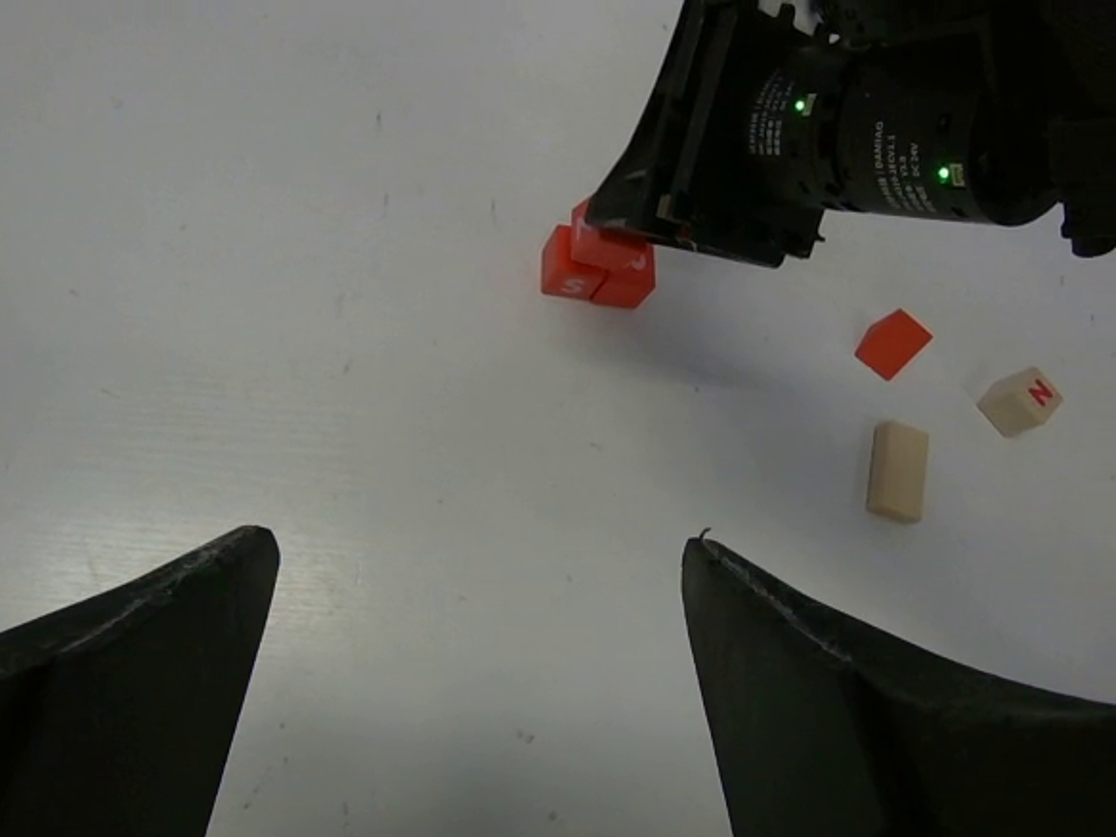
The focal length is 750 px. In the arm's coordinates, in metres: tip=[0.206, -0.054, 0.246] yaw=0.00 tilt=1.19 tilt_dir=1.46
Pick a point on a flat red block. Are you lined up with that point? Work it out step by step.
Flat red block: at (893, 344)
Where the gripper would land if lowered vertically: (366, 633)
Offset right in the picture ≈ 0.321 m
Offset up in the picture ≈ 0.188 m
Picture right, in the arm's axes = (cos(yaw), sin(yaw)) = (cos(0.00), sin(0.00)) = (1.000, 0.000)
Picture up, in the arm's axes = (-sin(yaw), cos(yaw)) = (0.000, 1.000)
Move = offset right · picture right + offset up · picture up = 0.321 · (1.000, 0.000) + 0.188 · (0.000, 1.000) = (0.321, 0.188) m
Goal = tip + move = (0.206, -0.054) + (0.321, 0.188) = (0.527, 0.134) m
Length of the move = √(0.321² + 0.188²) = 0.372 m
Lined up (within 0.02 m)? 0.372 ≥ 0.02, so no
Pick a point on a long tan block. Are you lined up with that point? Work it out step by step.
Long tan block: at (901, 471)
Where the gripper would land if lowered vertically: (366, 633)
Offset right in the picture ≈ 0.317 m
Offset up in the picture ≈ 0.105 m
Picture right, in the arm's axes = (cos(yaw), sin(yaw)) = (cos(0.00), sin(0.00)) = (1.000, 0.000)
Picture up, in the arm's axes = (-sin(yaw), cos(yaw)) = (0.000, 1.000)
Move = offset right · picture right + offset up · picture up = 0.317 · (1.000, 0.000) + 0.105 · (0.000, 1.000) = (0.317, 0.105) m
Goal = tip + move = (0.206, -0.054) + (0.317, 0.105) = (0.523, 0.051) m
Length of the move = √(0.317² + 0.105²) = 0.334 m
Lined up (within 0.02 m)? 0.334 ≥ 0.02, so no
